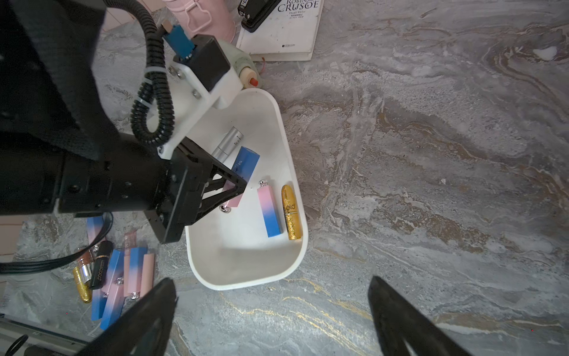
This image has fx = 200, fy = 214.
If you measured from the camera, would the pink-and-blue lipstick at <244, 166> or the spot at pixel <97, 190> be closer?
the spot at pixel <97, 190>

